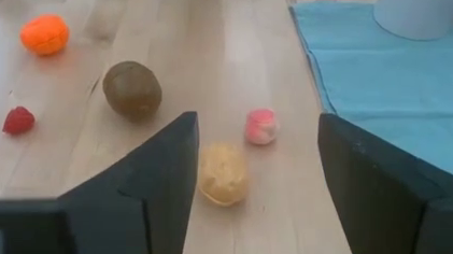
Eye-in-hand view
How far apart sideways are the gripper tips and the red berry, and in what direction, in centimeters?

20.6 centimeters left

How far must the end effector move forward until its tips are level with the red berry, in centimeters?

Roughly 19.5 centimeters

